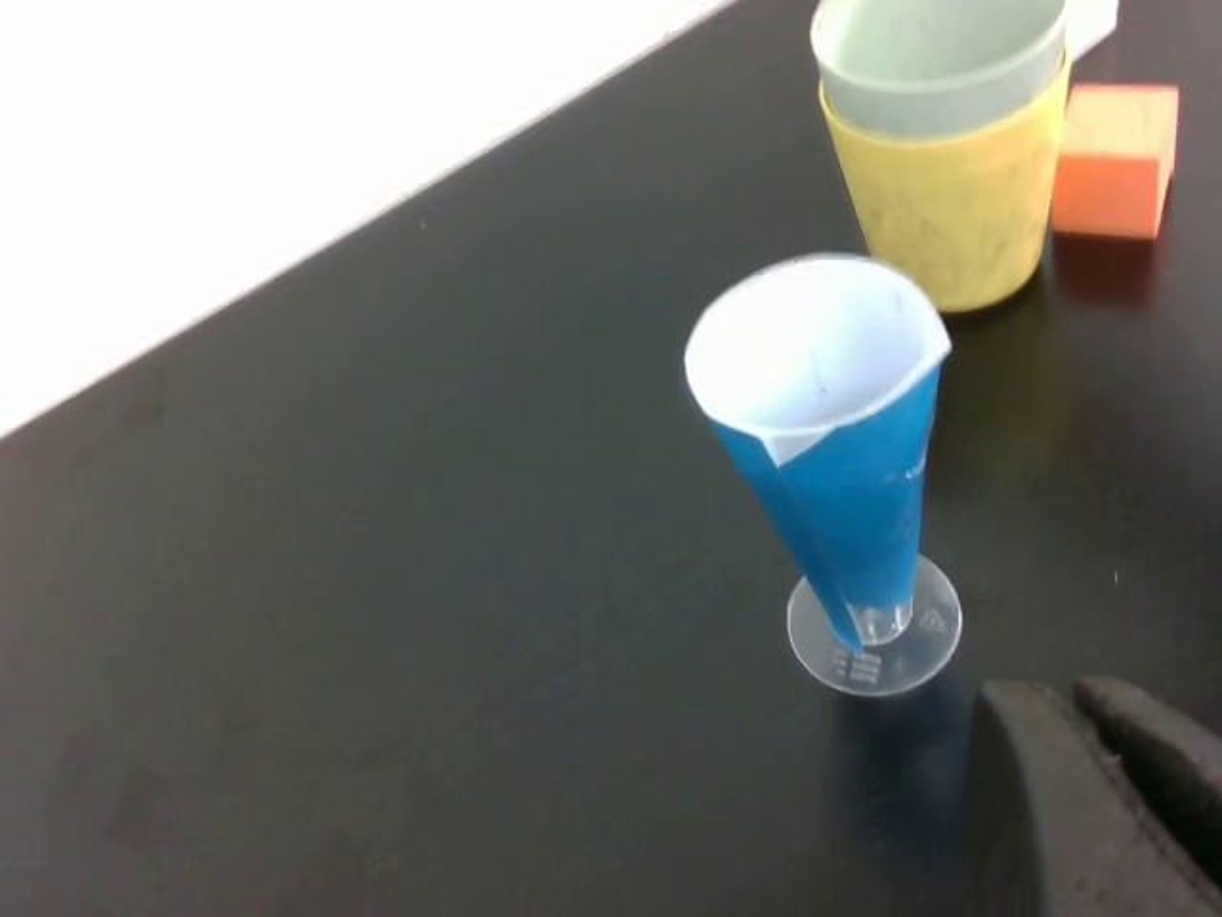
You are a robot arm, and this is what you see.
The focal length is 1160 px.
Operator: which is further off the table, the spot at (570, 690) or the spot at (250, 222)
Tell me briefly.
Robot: Of the spot at (570, 690) and the spot at (250, 222), the spot at (250, 222) is higher.
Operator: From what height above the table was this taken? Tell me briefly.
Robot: The camera is 12.6 inches above the table.
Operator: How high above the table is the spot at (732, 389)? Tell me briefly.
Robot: Relative to the table, the height of the spot at (732, 389) is 4.6 inches.
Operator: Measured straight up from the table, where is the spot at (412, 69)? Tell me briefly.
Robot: The spot at (412, 69) is 2.2 inches above the table.
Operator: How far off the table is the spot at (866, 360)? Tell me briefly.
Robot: Relative to the table, the height of the spot at (866, 360) is 4.2 inches.
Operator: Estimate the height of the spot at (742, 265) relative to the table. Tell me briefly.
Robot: The spot at (742, 265) is 0.0 inches above the table.
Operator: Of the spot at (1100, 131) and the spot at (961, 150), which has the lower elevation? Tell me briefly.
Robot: The one that's lower is the spot at (1100, 131).
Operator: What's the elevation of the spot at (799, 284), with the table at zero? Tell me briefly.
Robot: Measured up from the table, the spot at (799, 284) is at 5.0 inches.
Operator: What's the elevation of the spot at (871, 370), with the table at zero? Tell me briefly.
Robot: Measured up from the table, the spot at (871, 370) is at 4.2 inches.
